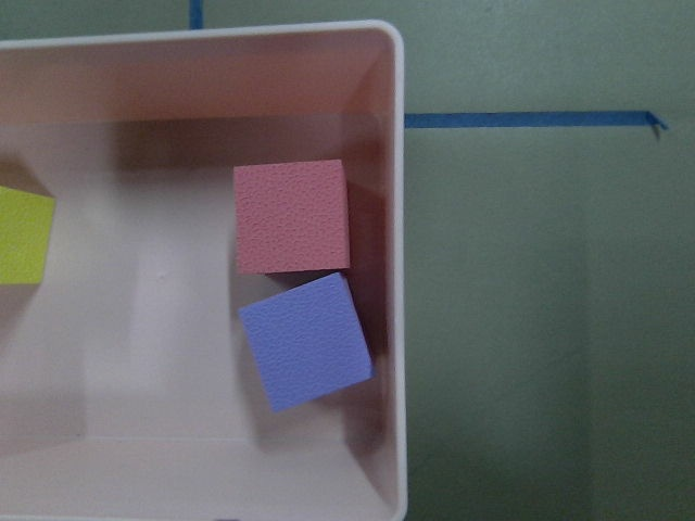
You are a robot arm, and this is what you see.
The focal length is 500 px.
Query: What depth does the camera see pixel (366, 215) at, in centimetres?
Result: I'd estimate 34.0 centimetres.
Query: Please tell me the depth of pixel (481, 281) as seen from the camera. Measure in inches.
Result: 13.2 inches.
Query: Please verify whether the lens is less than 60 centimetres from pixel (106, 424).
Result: yep
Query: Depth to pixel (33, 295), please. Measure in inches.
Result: Estimated at 13.9 inches.
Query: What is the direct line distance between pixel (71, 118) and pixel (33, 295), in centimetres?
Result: roughly 12.7 centimetres
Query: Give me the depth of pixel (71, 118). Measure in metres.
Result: The depth is 0.350 metres.
